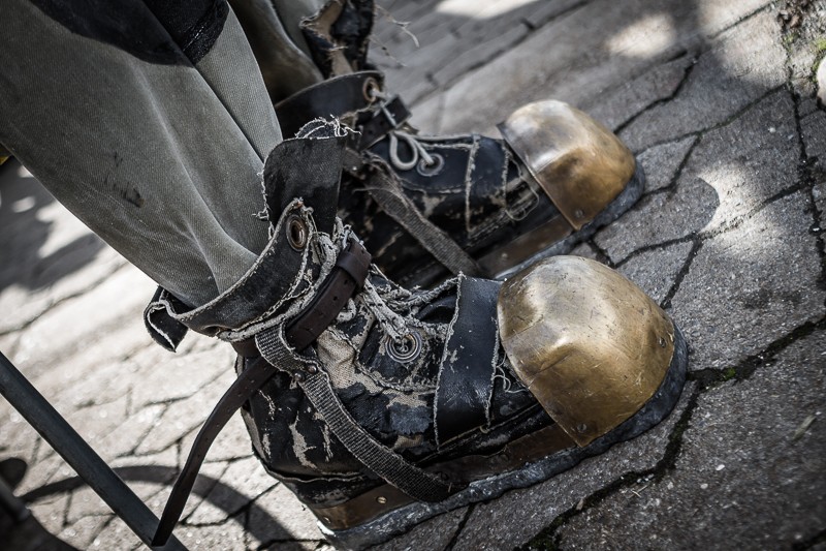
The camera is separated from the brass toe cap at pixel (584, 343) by 0.69 meters.
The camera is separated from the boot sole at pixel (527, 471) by 0.75 meters.
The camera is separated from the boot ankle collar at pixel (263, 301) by 0.69 meters.
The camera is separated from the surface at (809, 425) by 0.66 meters.
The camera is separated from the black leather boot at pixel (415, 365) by 0.74 meters.
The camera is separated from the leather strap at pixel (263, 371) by 0.73 meters.
